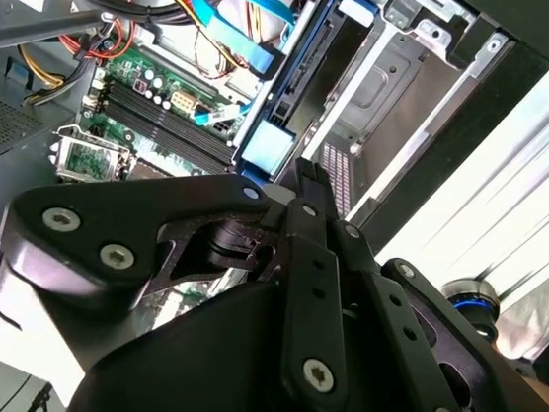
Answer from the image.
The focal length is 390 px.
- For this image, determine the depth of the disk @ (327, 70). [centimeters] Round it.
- Around 20cm.
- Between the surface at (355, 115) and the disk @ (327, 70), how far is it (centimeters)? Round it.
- Around 17cm.
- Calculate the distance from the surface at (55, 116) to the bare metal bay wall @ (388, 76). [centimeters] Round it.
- Around 31cm.
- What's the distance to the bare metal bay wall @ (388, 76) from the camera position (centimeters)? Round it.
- Around 34cm.
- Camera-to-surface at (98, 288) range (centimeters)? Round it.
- Around 7cm.
